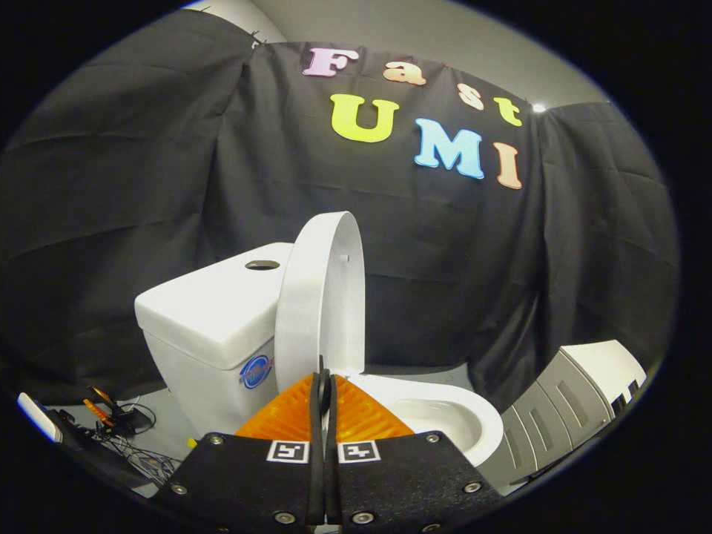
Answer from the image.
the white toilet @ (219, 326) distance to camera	14 centimetres.
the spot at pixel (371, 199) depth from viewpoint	99 centimetres.
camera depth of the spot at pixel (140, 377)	55 centimetres.
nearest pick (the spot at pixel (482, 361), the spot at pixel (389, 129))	The spot at pixel (389, 129).
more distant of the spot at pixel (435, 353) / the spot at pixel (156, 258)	The spot at pixel (435, 353).
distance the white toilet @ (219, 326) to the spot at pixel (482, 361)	148 centimetres.
